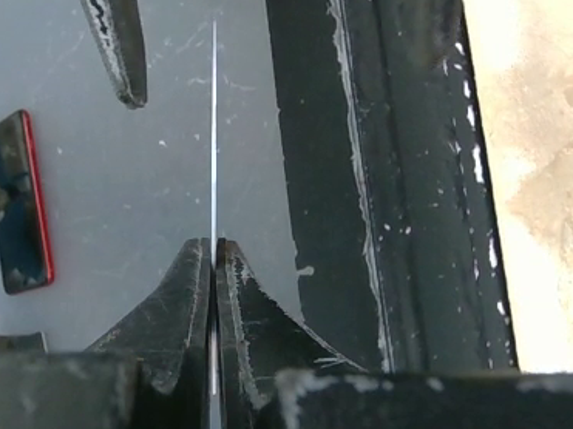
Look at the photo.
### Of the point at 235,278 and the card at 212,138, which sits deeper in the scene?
The card at 212,138, I'd say.

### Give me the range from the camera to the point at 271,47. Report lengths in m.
I'd say 0.361 metres.

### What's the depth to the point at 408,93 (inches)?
It's 12.5 inches away.

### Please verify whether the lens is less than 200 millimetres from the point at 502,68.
no

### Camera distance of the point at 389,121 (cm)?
Roughly 32.3 centimetres.

